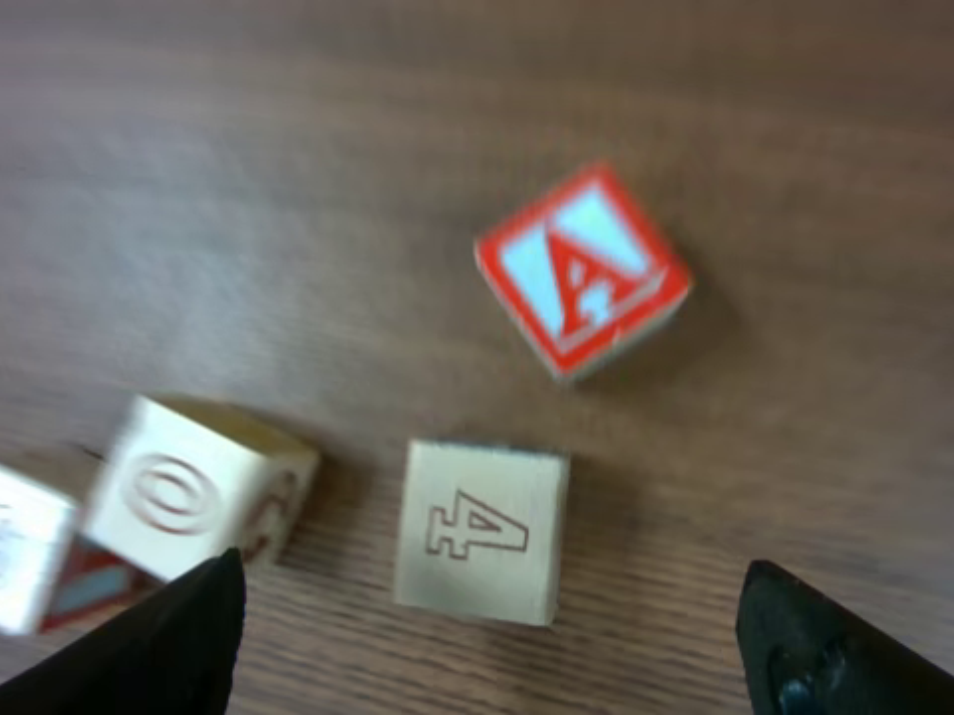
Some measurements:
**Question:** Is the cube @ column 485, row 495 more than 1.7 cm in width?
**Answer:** Yes.

